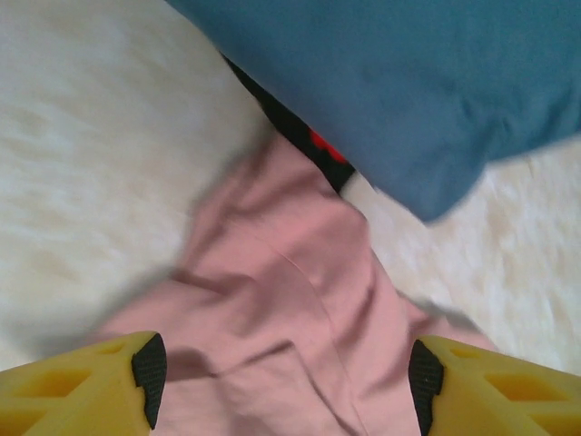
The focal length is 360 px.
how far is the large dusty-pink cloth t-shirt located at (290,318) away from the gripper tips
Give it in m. approximately 0.138 m
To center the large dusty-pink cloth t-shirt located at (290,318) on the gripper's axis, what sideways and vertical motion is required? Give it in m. right 0.002 m and down 0.085 m
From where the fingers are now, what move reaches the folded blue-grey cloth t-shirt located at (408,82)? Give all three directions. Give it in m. right 0.068 m, up 0.054 m and forward 0.144 m
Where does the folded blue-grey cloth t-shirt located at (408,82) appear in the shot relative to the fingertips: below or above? above
